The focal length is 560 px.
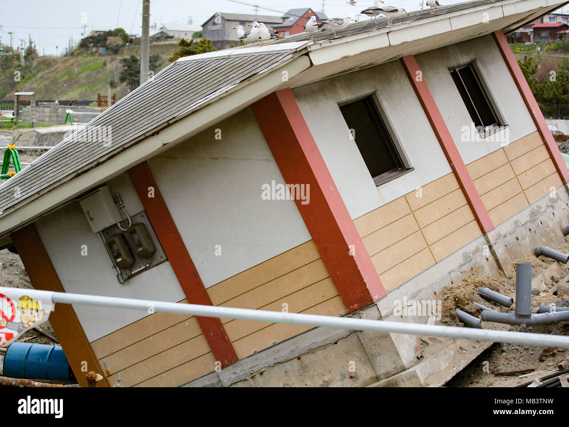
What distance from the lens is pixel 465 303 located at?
7917 millimetres

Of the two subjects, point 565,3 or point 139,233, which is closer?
point 139,233

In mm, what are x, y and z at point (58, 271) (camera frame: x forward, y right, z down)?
(8327, -3373, 868)

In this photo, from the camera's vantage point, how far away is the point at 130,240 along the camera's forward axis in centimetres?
787

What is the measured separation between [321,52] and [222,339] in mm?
3980

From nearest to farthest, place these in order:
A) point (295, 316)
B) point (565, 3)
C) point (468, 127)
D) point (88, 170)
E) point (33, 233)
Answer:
point (295, 316) < point (88, 170) < point (33, 233) < point (468, 127) < point (565, 3)

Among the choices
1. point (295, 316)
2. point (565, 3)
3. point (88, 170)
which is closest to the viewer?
point (295, 316)

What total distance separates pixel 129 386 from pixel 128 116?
396 cm

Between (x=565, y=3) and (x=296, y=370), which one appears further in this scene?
(x=565, y=3)

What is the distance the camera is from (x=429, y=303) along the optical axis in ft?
25.8

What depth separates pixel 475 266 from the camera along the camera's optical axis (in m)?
8.93

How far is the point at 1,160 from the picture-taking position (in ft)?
79.1

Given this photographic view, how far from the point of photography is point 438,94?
384 inches

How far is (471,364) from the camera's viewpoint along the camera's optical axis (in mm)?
7554

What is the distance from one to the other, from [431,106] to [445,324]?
362 cm

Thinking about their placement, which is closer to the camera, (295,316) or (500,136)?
(295,316)

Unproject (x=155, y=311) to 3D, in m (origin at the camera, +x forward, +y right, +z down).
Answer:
(3.22, -0.74, 0.56)

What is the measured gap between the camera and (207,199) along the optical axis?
751 cm

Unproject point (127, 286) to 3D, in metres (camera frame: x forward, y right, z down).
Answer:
(8.06, -2.26, 1.06)

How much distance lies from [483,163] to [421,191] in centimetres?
218

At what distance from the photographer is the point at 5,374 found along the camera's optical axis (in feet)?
30.8

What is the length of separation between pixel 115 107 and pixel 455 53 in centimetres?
638

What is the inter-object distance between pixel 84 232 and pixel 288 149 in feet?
11.0
